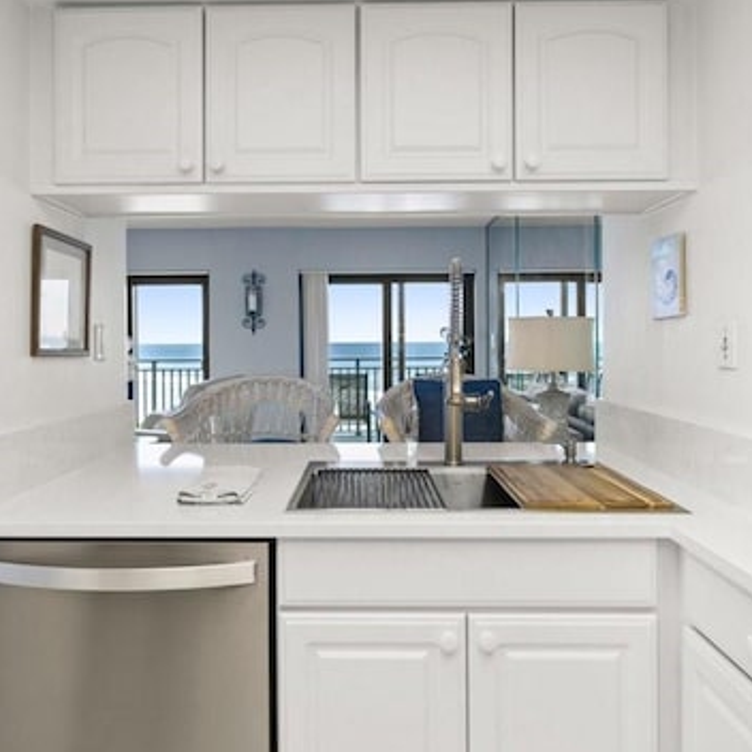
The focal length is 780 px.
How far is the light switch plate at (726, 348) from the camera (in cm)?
173.9
